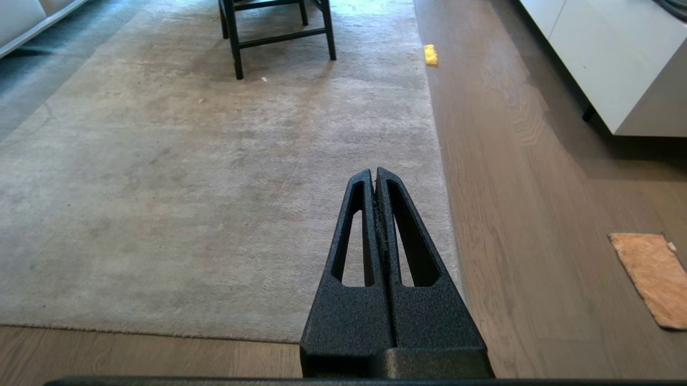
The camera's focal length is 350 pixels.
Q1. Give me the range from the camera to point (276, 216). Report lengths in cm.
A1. Roughly 93.7 centimeters

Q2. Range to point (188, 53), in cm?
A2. Roughly 149.7 centimeters

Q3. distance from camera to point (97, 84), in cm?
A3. Roughly 134.7 centimeters

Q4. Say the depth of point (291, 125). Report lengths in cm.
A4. Roughly 118.2 centimeters

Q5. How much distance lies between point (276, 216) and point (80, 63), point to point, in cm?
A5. Roughly 123.3 centimeters

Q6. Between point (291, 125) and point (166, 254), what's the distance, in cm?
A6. Roughly 56.8 centimeters

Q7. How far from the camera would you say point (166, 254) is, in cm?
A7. Roughly 86.7 centimeters

